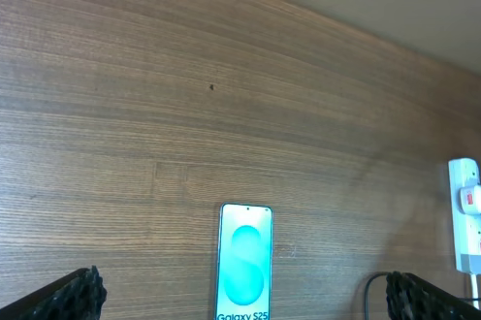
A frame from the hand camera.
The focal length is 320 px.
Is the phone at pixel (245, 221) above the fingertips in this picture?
yes
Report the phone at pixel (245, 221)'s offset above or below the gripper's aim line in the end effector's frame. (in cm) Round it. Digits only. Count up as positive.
-15
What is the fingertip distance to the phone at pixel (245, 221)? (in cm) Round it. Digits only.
29
